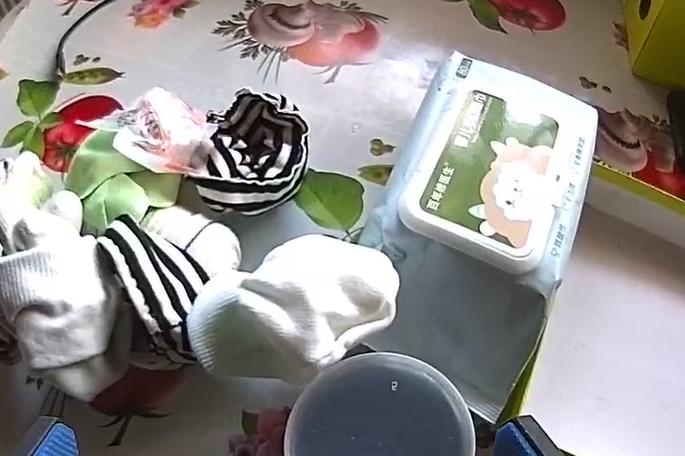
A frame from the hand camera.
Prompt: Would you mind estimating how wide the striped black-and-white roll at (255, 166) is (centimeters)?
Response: 5.1cm wide.

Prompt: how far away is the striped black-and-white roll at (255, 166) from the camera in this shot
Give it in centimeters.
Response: I'd estimate 27.5cm.

